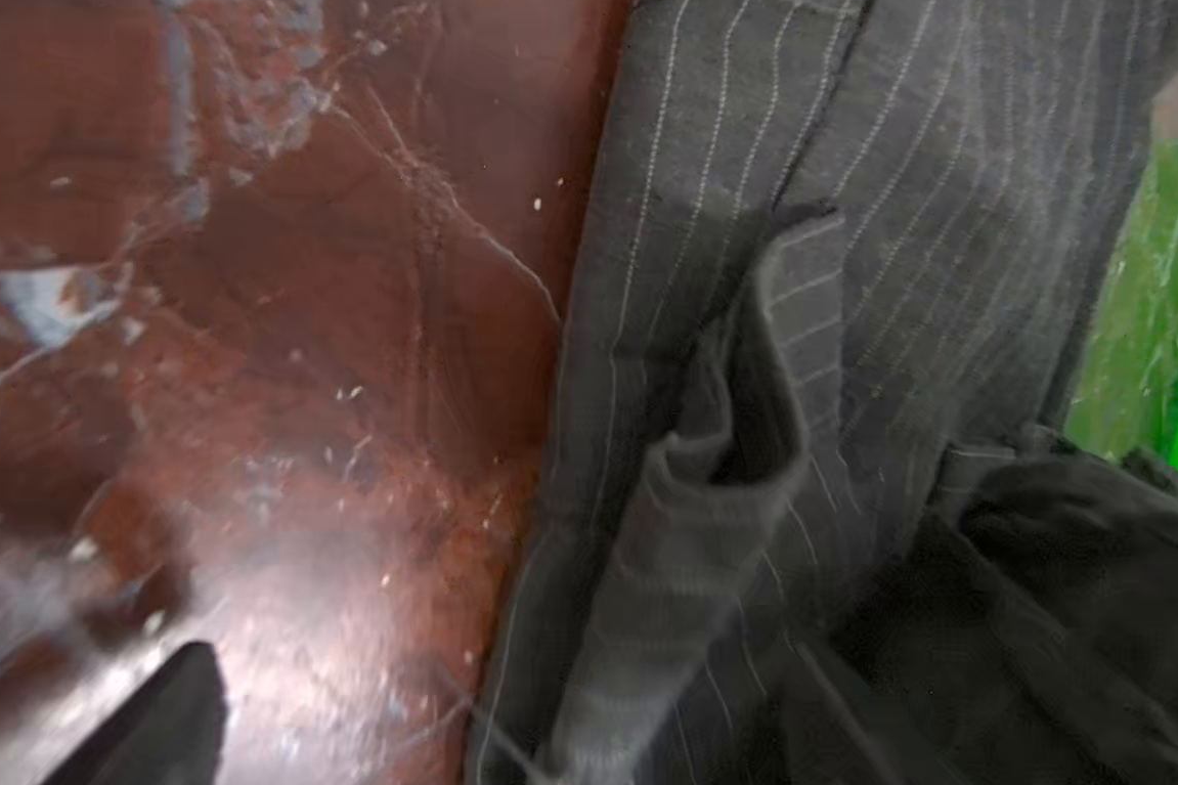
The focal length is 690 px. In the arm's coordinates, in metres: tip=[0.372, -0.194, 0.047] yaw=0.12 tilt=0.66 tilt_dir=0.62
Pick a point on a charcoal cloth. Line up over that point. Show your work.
Charcoal cloth: at (962, 105)
Where the gripper would land: (383, 567)
Error right in the image: about 0.117 m
Error up in the image: about 0.078 m
Image right, in the arm's axes = (cos(yaw), sin(yaw)) = (cos(0.12), sin(0.12)) = (0.993, 0.120)
Image up, in the arm's axes = (-sin(yaw), cos(yaw)) = (-0.120, 0.993)
Move = error right * image right + error up * image up = 0.117 * (0.993, 0.120) + 0.078 * (-0.120, 0.993) = (0.107, 0.091) m
Goal = tip + move = (0.372, -0.194) + (0.107, 0.091) = (0.479, -0.103) m
Length of the move = sqrt(0.107^2 + 0.091^2) = 0.140 m
Lined up to begin with (within 0.02 m)? 0.140 >= 0.02, so no
